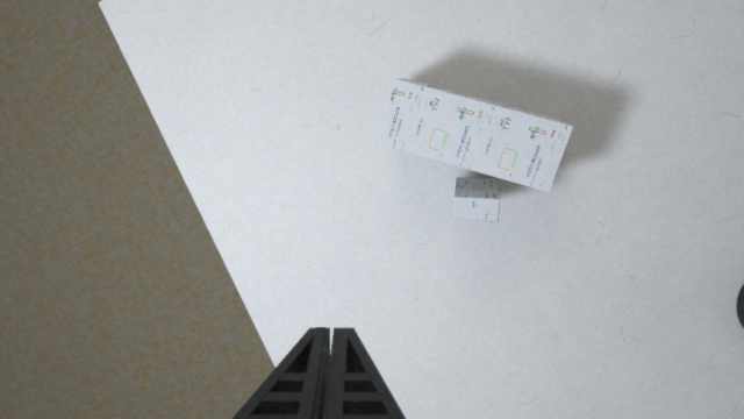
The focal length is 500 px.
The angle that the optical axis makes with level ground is 72 deg.
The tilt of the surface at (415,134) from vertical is 90 deg.
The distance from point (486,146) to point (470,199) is 4.2 centimeters.
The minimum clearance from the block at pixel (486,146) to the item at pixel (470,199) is 1.4 centimeters.
